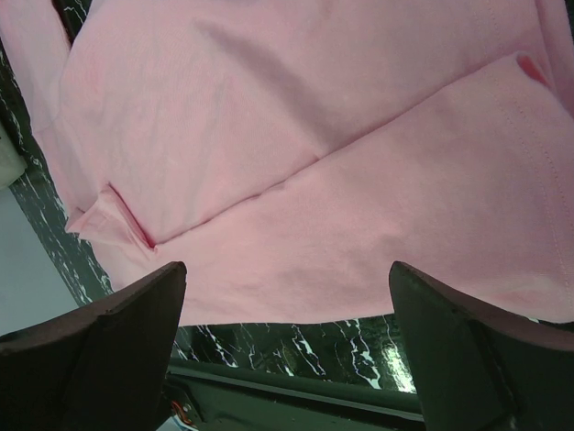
does the surface at (x=266, y=408) exceed 1 m in distance from the camera
(yes/no)
no
In the actual world, the surface at (x=475, y=159) is how far from the surface at (x=324, y=385)? Tell me briefly.
My estimate is 0.267 m.
Please report the distance between the lens and the surface at (x=102, y=152). Tell me briefly.
Looks like 0.428 m.
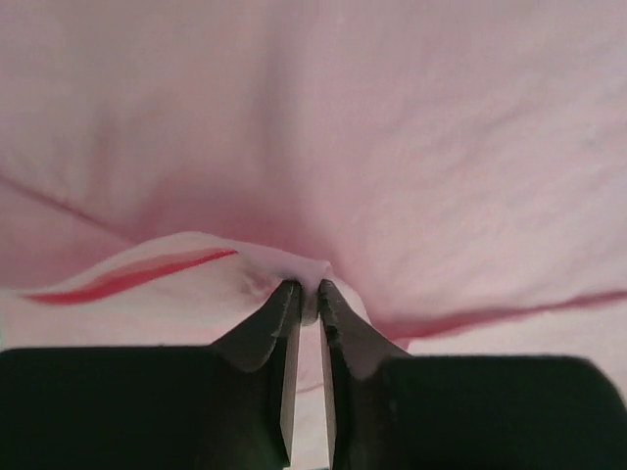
does the surface at (x=512, y=252) exceed 0.27 m in distance from the camera
(yes/no)
no
In the actual world, the surface at (x=362, y=295) is how far from the surface at (x=358, y=311)? Tell me briefly.
My estimate is 0.102 m.
Please report the distance between the lens and the surface at (x=505, y=292). Tell me briefly.
Looks like 0.220 m.
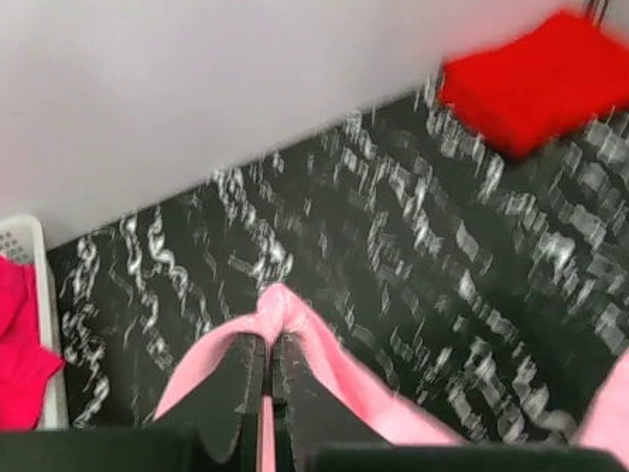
does the surface at (x=108, y=31) exceed 1 m in distance from the camera
(yes/no)
no
In the actual world, the surface at (x=361, y=211) is how far from the surface at (x=512, y=410)? Tell me briefly.
My estimate is 0.325 m.
Please report the distance between the lens and the surface at (x=361, y=211). Tell me briefly.
Looks like 0.783 m.
